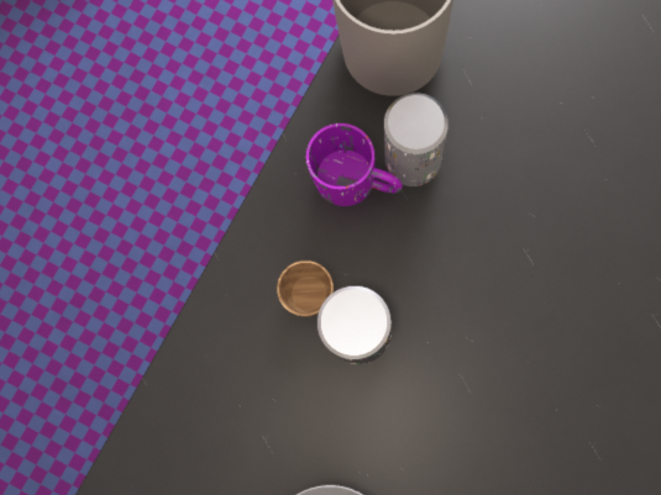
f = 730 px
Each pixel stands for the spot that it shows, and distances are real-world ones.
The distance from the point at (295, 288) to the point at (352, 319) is 5.3 inches.
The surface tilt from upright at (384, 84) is 2 deg.
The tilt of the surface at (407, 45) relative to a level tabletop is 89 deg.
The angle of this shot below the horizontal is 77 deg.
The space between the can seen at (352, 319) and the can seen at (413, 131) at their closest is 5.7 inches.
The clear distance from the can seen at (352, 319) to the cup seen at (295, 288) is 0.2 inches.
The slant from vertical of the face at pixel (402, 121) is 90 deg.
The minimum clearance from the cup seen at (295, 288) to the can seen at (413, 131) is 5.4 inches.
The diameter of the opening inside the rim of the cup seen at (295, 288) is 2.2 inches.
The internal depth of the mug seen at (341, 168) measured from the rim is 2.8 inches.
